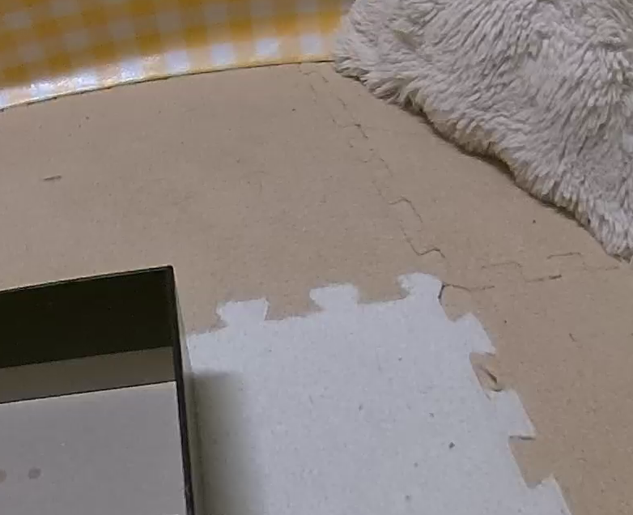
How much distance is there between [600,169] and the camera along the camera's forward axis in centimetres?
33.5

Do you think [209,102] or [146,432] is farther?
[209,102]

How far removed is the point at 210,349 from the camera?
274 mm

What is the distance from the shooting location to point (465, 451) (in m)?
0.241

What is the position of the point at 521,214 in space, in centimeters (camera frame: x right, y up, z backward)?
(12.9, 3.1, -36.5)

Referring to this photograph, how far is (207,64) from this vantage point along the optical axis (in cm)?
49.5

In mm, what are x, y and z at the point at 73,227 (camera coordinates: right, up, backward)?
(-143, 22, -340)

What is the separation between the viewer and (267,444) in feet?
0.783

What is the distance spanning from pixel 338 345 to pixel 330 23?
13.20 inches

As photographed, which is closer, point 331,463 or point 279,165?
point 331,463

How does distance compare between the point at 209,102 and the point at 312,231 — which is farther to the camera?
the point at 209,102

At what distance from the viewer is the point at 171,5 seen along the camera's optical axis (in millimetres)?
452

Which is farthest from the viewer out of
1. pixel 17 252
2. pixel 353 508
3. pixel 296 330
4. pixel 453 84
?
pixel 453 84

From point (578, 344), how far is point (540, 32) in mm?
180

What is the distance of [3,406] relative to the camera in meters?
0.239

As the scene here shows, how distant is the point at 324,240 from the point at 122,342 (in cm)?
13.9

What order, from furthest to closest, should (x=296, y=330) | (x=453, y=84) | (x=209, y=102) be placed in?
1. (x=209, y=102)
2. (x=453, y=84)
3. (x=296, y=330)

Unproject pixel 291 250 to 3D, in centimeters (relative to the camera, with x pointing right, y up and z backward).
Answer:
(-1.4, 0.4, -32.8)

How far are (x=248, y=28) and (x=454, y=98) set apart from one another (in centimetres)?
19.8

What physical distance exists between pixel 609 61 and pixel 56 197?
1.134 ft

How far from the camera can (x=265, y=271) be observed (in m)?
0.315

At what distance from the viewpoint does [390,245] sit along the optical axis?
0.334 meters

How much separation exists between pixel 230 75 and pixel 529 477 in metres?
0.389
